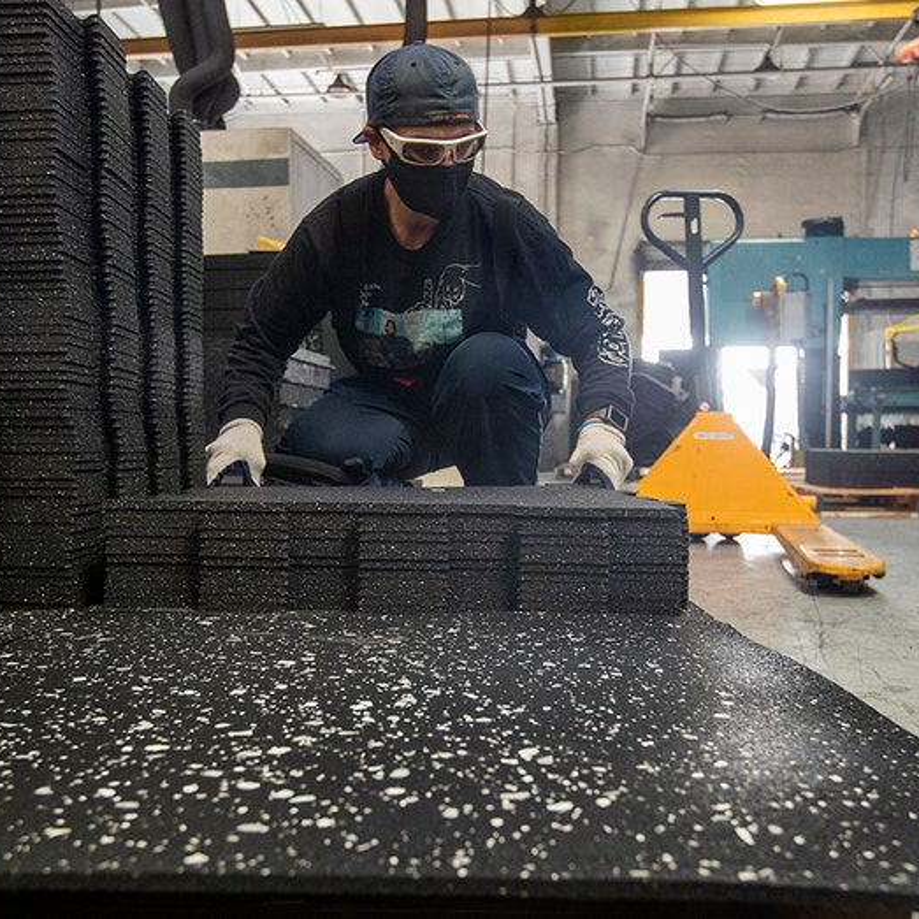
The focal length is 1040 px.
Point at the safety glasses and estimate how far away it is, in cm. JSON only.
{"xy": [434, 148], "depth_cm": 176.5}
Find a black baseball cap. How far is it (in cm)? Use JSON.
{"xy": [420, 88], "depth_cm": 174.7}
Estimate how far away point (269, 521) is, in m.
1.359
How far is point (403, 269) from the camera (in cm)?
205.7
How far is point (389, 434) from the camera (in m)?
2.094
